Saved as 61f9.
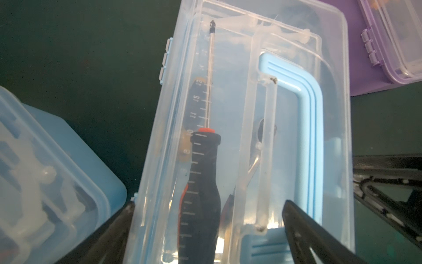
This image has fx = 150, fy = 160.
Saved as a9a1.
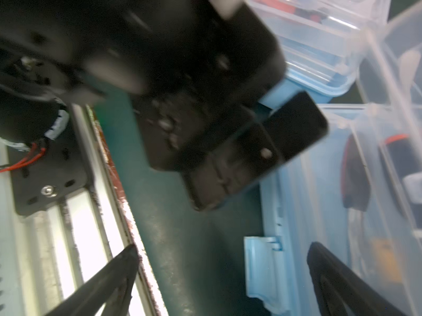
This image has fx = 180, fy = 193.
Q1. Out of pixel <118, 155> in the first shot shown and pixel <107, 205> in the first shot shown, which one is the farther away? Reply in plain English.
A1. It would be pixel <118, 155> in the first shot shown.

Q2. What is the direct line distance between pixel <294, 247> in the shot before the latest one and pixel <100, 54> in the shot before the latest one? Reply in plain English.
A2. Looks like 0.28 meters.

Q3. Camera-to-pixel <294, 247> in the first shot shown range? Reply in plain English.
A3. About 0.08 meters.

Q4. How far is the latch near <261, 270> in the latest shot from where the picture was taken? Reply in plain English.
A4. Approximately 0.18 meters.

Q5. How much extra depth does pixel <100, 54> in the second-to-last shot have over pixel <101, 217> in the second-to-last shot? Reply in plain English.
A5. 0.08 meters more distance.

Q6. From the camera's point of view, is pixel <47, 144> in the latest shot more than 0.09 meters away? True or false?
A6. true

